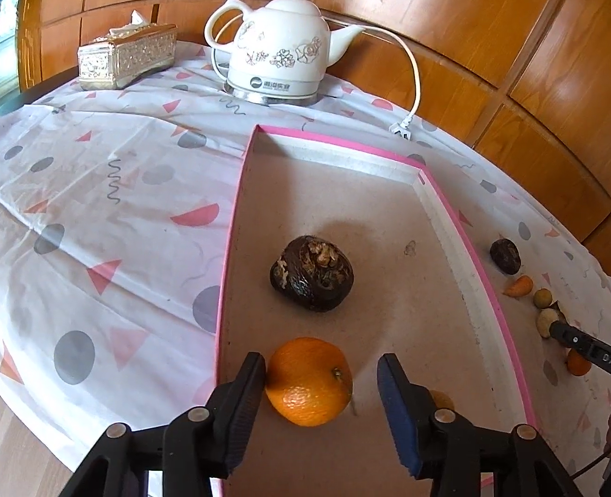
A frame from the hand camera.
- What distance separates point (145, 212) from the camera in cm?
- Point (145, 212) sits about 19.3 centimetres away.
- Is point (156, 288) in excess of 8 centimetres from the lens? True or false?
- True.
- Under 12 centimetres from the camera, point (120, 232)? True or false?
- False.
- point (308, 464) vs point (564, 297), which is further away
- Point (564, 297) is more distant.
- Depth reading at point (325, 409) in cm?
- I'd estimate 10.5 centimetres.
